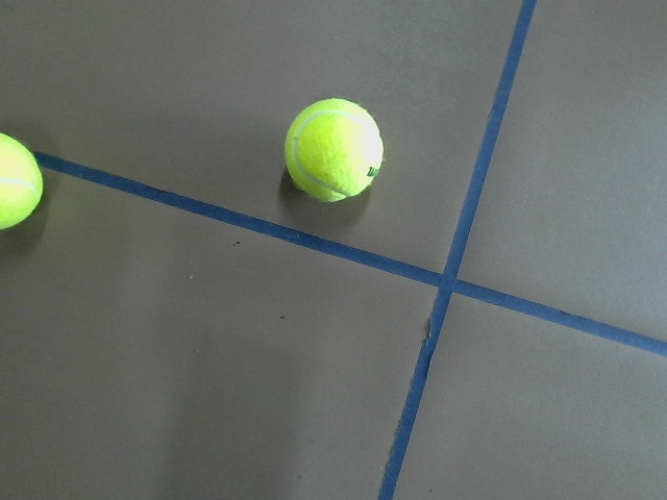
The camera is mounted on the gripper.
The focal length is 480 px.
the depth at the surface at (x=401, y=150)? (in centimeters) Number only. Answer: 36.6
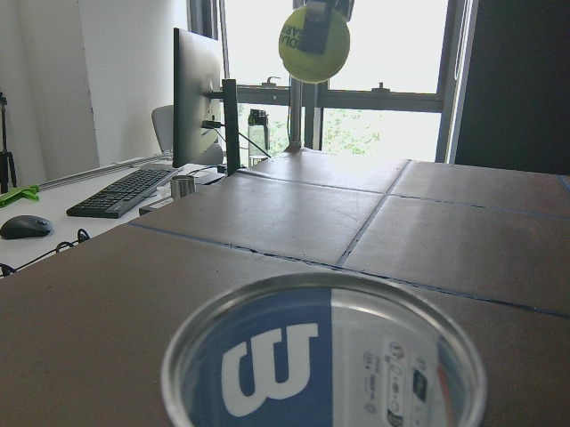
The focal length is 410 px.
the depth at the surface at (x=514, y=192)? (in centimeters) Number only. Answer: 97.8
